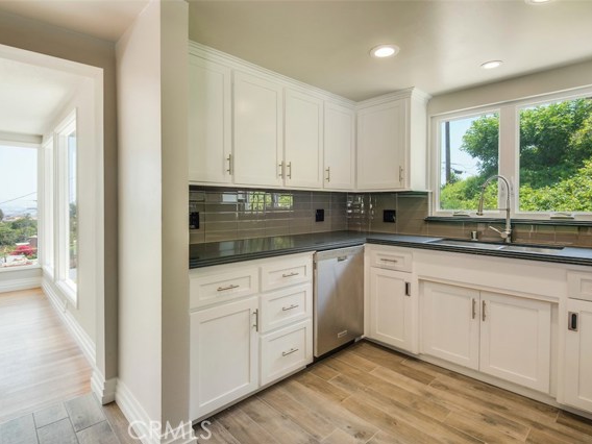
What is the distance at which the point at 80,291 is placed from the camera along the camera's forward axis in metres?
2.65

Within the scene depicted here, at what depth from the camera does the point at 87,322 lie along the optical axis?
252 cm

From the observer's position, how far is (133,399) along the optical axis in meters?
1.71

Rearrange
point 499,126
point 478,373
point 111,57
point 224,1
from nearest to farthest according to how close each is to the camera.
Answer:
point 224,1
point 111,57
point 478,373
point 499,126

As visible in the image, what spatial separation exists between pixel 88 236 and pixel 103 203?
0.76m

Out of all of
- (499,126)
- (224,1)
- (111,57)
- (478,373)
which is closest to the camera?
(224,1)

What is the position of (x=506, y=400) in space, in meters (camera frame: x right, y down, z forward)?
(1.28, 1.09, 1.98)

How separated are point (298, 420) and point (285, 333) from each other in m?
0.49

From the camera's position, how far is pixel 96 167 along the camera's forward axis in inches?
76.7

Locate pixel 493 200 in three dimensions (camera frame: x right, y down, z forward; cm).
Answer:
(164, -18, 270)

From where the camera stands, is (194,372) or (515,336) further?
(515,336)

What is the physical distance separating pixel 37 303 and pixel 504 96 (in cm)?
536

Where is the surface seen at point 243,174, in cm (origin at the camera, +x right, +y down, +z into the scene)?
(-37, -33, 219)

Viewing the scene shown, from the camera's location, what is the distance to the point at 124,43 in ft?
5.62

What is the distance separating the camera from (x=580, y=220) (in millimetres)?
2302

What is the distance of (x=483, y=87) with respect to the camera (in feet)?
8.84

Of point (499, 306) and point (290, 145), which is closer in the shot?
point (499, 306)

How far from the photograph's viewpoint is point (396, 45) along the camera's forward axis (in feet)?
6.47

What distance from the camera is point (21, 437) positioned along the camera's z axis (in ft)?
5.22

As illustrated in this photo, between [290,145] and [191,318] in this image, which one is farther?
[290,145]

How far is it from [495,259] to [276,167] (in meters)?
1.59

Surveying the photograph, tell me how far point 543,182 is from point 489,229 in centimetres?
50

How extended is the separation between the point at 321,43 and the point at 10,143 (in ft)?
15.1
